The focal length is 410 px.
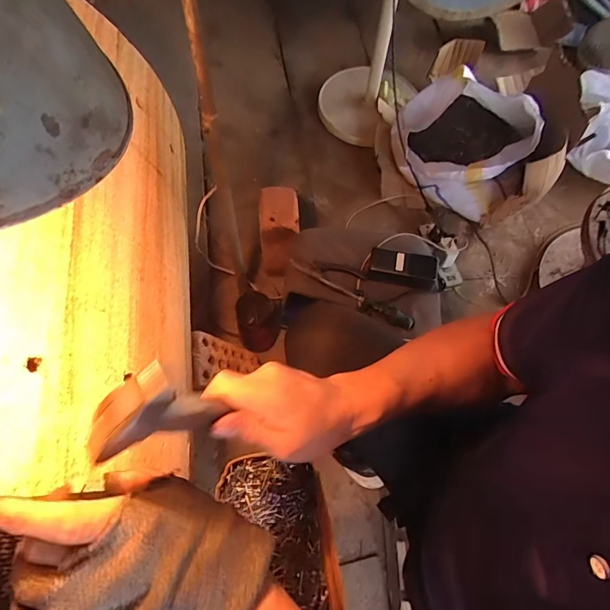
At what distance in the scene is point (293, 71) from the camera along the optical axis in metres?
1.46

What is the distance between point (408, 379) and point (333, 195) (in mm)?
860

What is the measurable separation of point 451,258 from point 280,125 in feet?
2.23

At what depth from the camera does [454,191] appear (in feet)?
3.61

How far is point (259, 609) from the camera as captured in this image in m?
0.27

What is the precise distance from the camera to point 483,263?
3.627 feet

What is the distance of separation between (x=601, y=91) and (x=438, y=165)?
1.744 ft

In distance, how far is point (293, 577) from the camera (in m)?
0.45

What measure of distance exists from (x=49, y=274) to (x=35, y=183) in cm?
26.0

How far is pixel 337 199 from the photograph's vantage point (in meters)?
1.17

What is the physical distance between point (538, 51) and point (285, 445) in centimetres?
165.1

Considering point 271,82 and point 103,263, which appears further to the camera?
point 271,82

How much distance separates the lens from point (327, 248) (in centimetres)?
84.3

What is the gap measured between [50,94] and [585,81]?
1386 millimetres

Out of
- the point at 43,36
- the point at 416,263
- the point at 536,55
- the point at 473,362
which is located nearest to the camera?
the point at 43,36

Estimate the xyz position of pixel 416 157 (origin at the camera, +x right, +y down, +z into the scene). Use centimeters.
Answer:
(30.3, -40.1, 112.0)

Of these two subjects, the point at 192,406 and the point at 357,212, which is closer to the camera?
the point at 192,406

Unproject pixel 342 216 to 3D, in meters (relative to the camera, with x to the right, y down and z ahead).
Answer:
(0.108, -0.256, 1.186)

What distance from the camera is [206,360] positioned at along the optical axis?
0.76 m

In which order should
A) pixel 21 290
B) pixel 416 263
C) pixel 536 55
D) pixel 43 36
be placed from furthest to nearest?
pixel 536 55
pixel 416 263
pixel 21 290
pixel 43 36

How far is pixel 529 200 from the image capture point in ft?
3.44

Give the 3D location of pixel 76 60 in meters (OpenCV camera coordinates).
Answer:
(-0.083, -0.089, 0.149)

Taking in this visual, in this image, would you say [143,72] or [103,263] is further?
[143,72]
